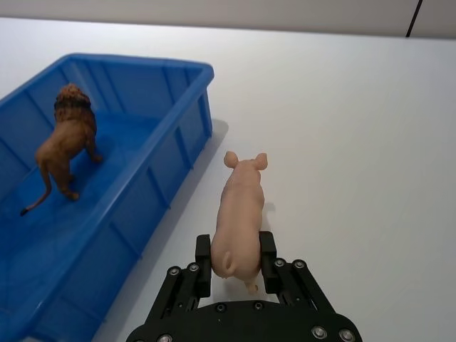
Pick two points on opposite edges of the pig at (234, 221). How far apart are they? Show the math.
Physical span ≈ 2.7 cm
Opposite edges: (217, 220), (261, 223)
Span in the image = √((261 − 217)² + (223 − 220)²) = 44 px
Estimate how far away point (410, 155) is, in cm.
25.1
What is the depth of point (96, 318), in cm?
17.3
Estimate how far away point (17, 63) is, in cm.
45.6
